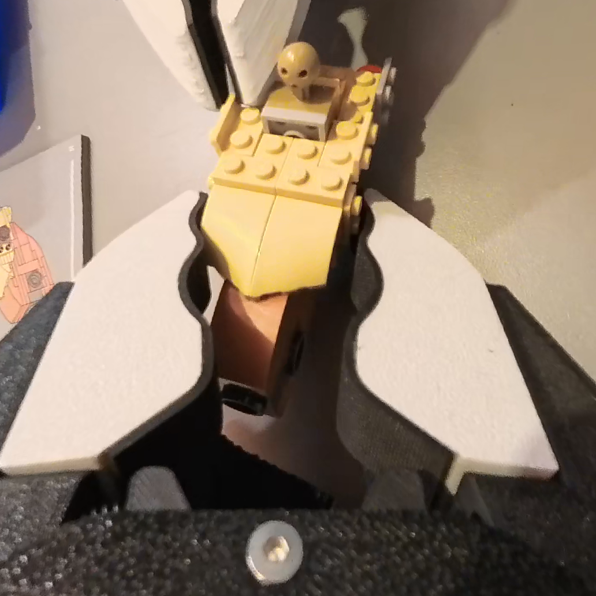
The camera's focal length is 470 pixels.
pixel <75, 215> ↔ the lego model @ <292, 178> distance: 133 mm
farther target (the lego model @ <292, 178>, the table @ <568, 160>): The table
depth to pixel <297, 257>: 104 mm
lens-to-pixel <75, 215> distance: 195 mm
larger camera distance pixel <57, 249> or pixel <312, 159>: Pixel <57, 249>
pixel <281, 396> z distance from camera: 120 mm
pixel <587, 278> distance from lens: 127 mm
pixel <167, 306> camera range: 86 mm
